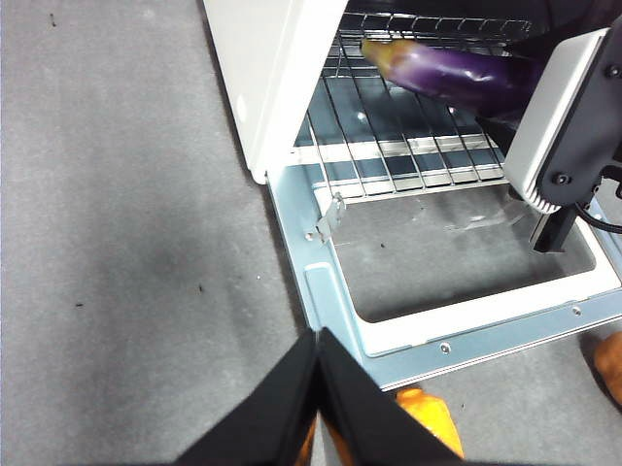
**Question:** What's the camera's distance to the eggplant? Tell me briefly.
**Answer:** Depth: 10.5 inches.

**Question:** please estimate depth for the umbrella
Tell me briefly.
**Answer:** This photo doesn't show any umbrella.

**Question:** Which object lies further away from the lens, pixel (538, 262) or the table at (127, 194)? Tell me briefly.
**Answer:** Pixel (538, 262) is further.

